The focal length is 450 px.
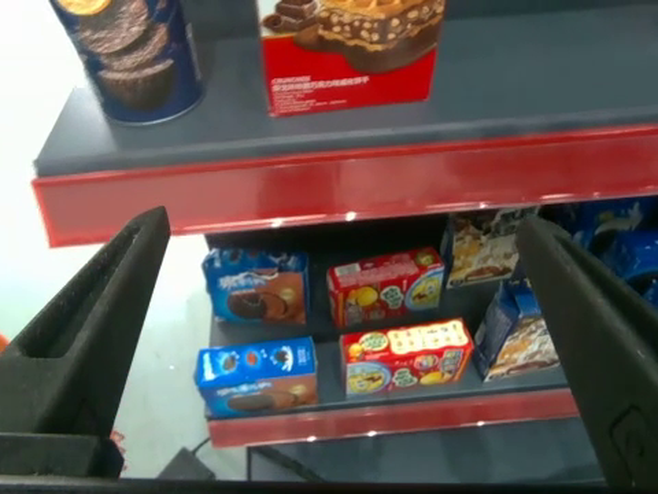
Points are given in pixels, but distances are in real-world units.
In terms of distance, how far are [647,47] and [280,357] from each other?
16.73 inches

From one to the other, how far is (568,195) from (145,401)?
3.967 feet

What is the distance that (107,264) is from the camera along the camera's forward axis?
100 mm

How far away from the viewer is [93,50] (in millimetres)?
237

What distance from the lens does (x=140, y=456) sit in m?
1.08

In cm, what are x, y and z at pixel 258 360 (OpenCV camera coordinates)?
(-8.1, 13.0, 51.0)

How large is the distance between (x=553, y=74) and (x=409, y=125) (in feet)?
0.35

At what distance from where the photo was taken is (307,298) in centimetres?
62.7

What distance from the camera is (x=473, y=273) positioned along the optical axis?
0.67m

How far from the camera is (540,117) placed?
0.853 feet

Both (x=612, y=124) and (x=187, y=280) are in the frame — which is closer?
(x=612, y=124)

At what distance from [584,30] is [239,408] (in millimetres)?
502

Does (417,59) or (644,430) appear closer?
(644,430)

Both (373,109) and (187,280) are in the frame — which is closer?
(373,109)

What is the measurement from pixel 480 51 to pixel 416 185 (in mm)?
120

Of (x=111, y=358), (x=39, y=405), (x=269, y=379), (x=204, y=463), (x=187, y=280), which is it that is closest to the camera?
(x=39, y=405)

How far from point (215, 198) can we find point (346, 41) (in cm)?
11.2

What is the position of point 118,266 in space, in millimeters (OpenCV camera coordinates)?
(-48, 4, 99)

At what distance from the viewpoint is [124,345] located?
3.84 inches

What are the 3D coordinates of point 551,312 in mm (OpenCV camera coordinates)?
(54, 16, 112)

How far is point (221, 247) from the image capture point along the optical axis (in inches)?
24.43

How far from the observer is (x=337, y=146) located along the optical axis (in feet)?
0.84

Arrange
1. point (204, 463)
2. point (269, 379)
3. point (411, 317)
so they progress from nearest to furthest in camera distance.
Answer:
point (269, 379), point (411, 317), point (204, 463)
